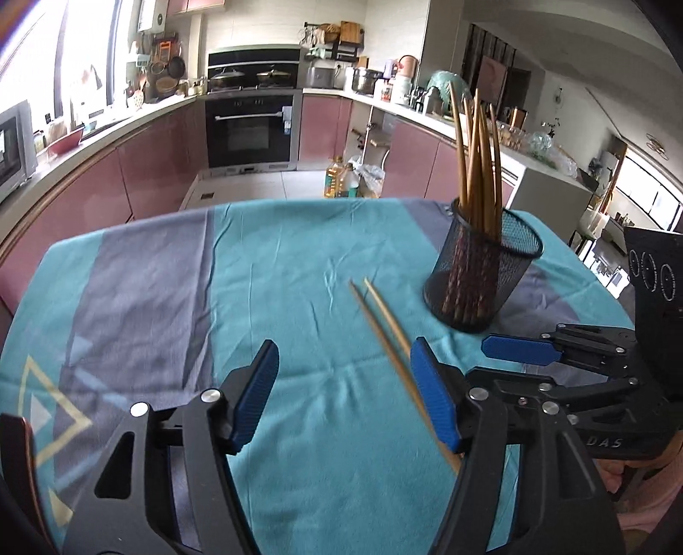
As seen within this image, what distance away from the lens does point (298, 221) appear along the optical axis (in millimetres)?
306

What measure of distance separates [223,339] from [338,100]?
2288 mm

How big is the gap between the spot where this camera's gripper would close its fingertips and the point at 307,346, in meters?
0.070

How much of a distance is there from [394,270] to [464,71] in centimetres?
353.4

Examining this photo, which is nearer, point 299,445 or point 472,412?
point 472,412

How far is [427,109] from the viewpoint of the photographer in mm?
1094

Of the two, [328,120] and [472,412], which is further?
[328,120]

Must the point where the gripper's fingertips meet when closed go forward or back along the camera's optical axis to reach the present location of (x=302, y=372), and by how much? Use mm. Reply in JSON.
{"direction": "forward", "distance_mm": 44}

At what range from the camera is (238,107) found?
168.3 centimetres

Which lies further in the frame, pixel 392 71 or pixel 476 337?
pixel 392 71

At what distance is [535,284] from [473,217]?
0.176 metres

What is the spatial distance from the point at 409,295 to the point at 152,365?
0.233 m

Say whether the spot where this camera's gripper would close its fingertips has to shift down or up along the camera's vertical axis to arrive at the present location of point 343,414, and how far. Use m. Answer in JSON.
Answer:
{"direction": "down", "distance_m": 0.056}

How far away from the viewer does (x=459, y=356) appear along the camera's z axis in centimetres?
19.9

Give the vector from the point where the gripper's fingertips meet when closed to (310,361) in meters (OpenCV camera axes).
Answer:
(-0.024, 0.027, 0.053)

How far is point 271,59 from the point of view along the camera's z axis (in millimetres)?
1709

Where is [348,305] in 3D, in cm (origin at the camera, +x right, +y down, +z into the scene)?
(0.4, 2.6, 22.7)

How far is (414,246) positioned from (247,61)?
98.28 inches

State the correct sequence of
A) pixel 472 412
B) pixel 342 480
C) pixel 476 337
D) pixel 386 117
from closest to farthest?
pixel 472 412
pixel 342 480
pixel 476 337
pixel 386 117

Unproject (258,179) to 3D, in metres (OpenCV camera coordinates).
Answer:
(-0.720, -0.816, 2.044)

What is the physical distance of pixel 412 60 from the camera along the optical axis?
1.217 metres

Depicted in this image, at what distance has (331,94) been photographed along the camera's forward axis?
71.49 inches

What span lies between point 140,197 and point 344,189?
50.24 inches

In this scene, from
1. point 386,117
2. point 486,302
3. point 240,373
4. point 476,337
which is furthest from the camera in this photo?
point 386,117

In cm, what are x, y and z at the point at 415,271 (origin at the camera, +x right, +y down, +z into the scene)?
(7.6, -0.5, 27.2)

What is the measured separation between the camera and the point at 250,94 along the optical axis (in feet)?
5.364

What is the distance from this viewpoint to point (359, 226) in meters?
0.318
